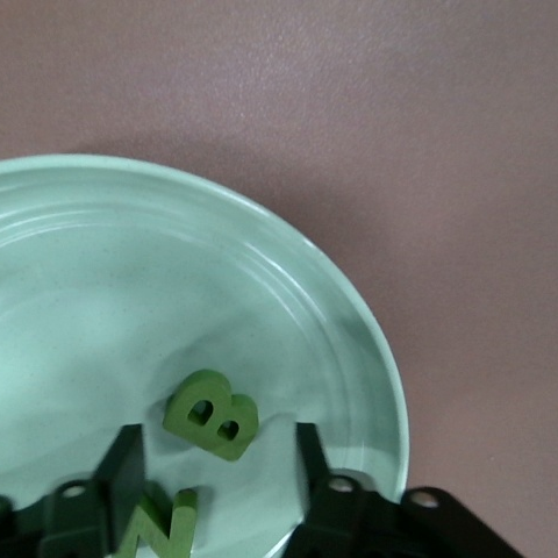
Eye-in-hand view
With the small green letter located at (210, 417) as the reference, the green plate located at (52, 290) lies to the left in the picture.
In image terms, the vertical direction the small green letter must move to reach the green plate located at (52, 290) is up.
